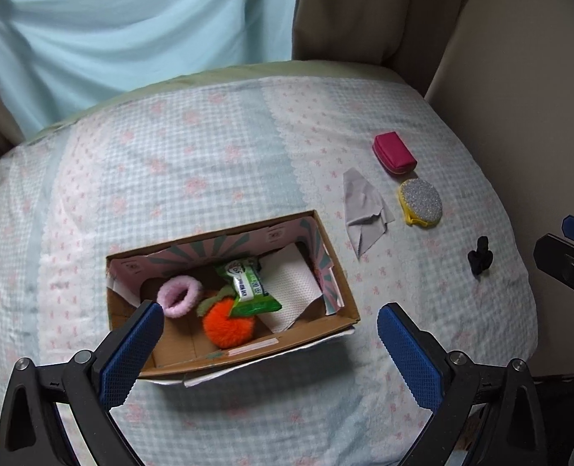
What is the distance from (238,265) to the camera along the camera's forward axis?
14.77 inches

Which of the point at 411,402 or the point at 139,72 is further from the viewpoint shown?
the point at 139,72

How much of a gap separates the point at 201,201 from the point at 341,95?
470mm

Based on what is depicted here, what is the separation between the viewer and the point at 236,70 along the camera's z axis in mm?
645

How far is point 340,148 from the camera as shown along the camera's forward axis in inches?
20.98

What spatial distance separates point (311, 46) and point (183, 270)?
2.591ft

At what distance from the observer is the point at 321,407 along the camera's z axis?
322 mm

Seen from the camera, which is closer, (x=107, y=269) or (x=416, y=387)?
(x=416, y=387)

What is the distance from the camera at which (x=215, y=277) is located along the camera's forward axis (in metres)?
0.40

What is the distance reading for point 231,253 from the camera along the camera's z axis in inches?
15.06

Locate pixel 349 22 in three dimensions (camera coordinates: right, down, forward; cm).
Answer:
(20.7, -65.6, 57.9)

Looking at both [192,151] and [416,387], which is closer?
[416,387]

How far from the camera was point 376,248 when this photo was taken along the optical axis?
448 millimetres

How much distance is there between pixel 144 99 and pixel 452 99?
1037 millimetres

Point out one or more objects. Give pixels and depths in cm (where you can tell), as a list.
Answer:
- green tissue pack (251,290): 34.1 cm
- pink fuzzy ring (179,294)
- cardboard box (315,336): 28.3 cm
- orange pompom (226,325): 32.4 cm

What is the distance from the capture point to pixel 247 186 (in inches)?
18.78

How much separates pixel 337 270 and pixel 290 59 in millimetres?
808

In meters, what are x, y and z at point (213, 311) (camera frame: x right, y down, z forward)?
(-0.102, 0.110, 0.336)
